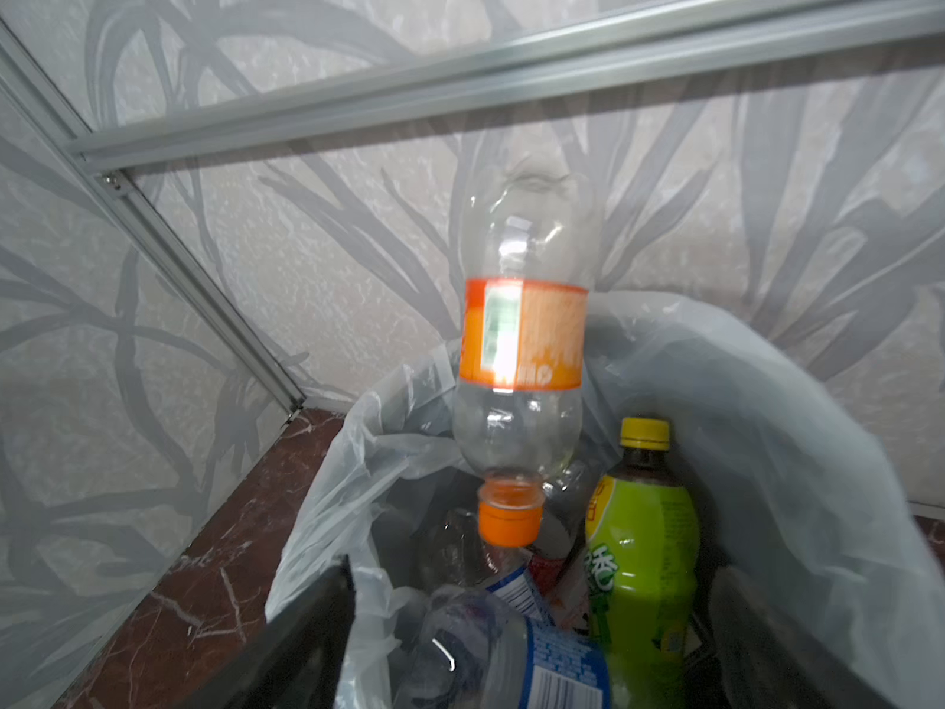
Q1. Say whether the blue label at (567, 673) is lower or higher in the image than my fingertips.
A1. In the image, the blue label at (567, 673) appears lower than the fingertips.

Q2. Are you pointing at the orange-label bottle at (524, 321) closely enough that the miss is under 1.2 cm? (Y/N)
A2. N

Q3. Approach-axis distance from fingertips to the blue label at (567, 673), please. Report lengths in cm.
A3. I'd say 3.5 cm.

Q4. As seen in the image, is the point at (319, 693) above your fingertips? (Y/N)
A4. N.

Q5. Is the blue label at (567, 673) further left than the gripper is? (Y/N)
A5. N

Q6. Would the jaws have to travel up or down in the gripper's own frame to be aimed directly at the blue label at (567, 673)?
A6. To aim directly at the blue label at (567, 673), the end effector must shift, in its own frame, down.

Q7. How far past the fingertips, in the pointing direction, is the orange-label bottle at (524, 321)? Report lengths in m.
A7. 0.086 m in the pointing direction.

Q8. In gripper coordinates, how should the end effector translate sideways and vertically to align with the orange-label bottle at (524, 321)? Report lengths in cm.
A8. Move the gripper 0.1 cm right and 2.8 cm up.

